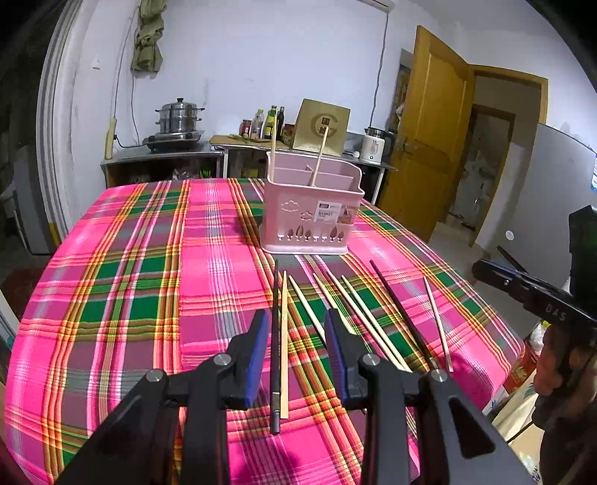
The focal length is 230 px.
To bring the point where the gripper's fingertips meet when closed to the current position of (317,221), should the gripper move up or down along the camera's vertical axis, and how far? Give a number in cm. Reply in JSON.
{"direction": "up", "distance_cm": 8.7}

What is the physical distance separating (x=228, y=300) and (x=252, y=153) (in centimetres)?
140.9

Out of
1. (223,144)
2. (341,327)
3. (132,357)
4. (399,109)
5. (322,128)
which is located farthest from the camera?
(399,109)

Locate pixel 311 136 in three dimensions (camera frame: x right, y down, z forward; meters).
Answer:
(0.092, -0.681, 1.181)

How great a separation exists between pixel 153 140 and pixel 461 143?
2.399m

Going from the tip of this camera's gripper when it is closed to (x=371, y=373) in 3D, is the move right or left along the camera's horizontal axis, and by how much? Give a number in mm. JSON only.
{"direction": "right", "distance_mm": 27}

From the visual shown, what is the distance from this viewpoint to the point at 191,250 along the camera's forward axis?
323 millimetres

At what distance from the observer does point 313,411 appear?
0.544ft

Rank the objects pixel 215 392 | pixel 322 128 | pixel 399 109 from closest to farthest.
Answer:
pixel 215 392
pixel 322 128
pixel 399 109

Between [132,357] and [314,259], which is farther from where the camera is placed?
[314,259]

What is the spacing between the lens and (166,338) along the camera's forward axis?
0.196 meters

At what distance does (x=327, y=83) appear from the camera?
4.435 feet

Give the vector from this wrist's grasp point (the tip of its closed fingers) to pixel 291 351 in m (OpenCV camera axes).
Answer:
(-0.003, 0.060, 0.087)

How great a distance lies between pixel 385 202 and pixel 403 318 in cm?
151.8

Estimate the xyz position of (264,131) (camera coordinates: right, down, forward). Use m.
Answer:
(-0.218, -0.882, 1.448)

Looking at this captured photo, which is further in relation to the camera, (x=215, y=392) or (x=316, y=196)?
(x=316, y=196)

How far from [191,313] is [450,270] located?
1.552ft

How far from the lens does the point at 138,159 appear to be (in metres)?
0.928

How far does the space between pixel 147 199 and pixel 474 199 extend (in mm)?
4544

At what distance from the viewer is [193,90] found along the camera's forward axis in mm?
1157

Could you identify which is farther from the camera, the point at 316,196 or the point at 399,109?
the point at 399,109

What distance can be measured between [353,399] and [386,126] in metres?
2.113

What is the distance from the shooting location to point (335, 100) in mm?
1442

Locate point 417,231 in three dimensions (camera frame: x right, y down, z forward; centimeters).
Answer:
(115.8, -23.2, 194.5)

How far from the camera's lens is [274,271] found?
31.6 cm

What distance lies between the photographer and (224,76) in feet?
3.799

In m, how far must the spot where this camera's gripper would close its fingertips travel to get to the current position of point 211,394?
0.077
